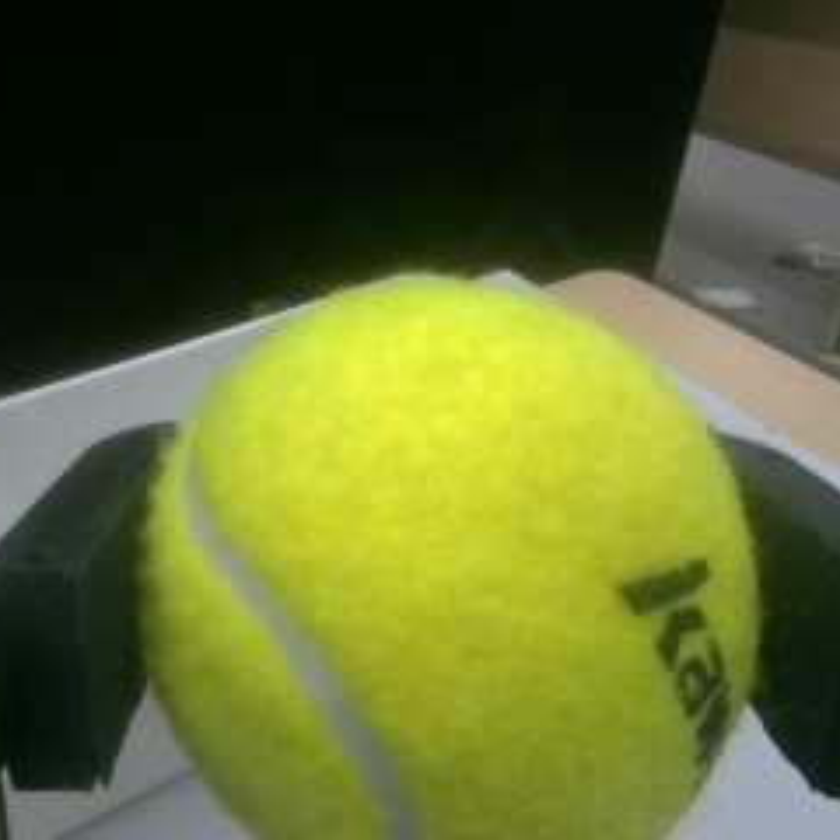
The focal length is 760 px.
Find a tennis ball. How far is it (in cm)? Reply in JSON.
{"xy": [453, 607], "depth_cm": 6.2}
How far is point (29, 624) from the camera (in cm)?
6.4
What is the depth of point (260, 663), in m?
0.066
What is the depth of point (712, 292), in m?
1.833
